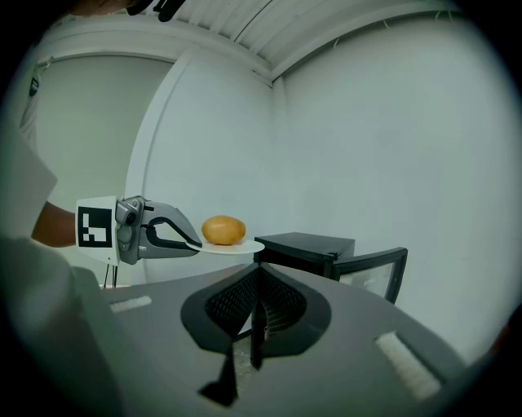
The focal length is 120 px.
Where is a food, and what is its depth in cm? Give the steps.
Pixel: (220, 229)
Edges: (201, 230), (245, 230)
Size in the image = 245 - 201 = 44 px
Actual size ~ 8.7 cm
Distance = focal length * actual size / size in the image = 120 * 8.7 / 44 = 23.7 cm
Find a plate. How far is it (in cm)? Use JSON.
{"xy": [245, 249], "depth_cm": 20.2}
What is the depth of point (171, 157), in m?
0.58
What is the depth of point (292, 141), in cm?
95.7
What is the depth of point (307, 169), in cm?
86.0
